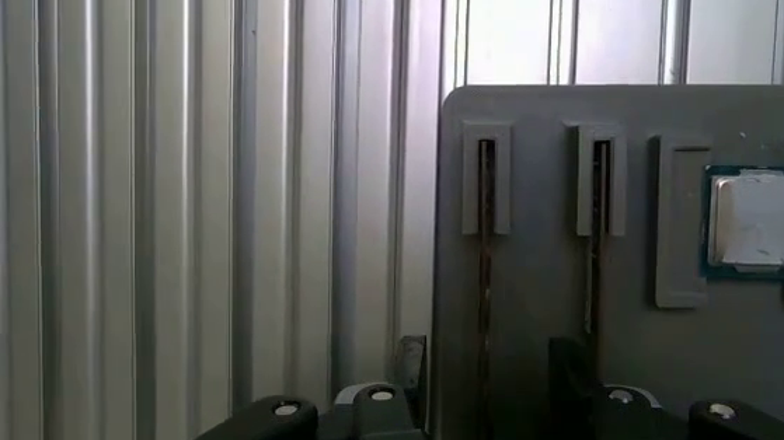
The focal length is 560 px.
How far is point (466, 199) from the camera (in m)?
0.180
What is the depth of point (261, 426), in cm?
9.6
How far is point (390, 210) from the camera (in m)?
0.207
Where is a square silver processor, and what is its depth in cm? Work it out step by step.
Position in the image: (762, 208)
Endpoints: (757, 270), (763, 169)
Apparent size = sqrt((763 - 757)**2 + (270 - 169)**2) = 101 px
True size ~ 3.3 cm
Distance = focal length * true size / apparent size = 560 * 3.3 / 101 = 18.3 cm
